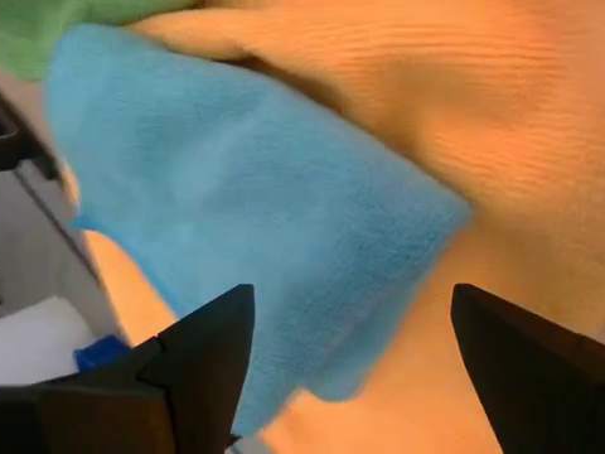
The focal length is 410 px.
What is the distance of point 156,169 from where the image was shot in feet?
0.493

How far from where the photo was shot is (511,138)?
0.099 meters

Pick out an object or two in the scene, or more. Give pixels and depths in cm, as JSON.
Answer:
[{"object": "folded sky-blue towel", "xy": [248, 216], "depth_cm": 13.2}]

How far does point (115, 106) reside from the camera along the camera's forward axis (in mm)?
146

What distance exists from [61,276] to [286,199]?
8.977 ft

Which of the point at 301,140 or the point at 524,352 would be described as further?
the point at 301,140

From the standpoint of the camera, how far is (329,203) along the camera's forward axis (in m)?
0.114

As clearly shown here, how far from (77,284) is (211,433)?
261.3 centimetres

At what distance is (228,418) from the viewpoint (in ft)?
0.298

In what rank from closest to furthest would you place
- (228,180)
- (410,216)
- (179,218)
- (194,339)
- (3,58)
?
1. (194,339)
2. (410,216)
3. (228,180)
4. (179,218)
5. (3,58)

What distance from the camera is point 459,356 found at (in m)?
0.132

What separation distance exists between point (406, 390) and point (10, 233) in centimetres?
316.2

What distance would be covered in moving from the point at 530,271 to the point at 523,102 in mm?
43

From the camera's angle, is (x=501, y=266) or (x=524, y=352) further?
(x=501, y=266)

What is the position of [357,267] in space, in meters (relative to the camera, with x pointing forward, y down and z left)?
(0.111, 0.011, -0.015)

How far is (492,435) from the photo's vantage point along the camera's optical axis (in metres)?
0.135

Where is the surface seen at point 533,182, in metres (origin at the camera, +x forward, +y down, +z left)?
(0.097, -0.011, -0.056)

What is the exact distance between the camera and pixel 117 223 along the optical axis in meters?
0.179
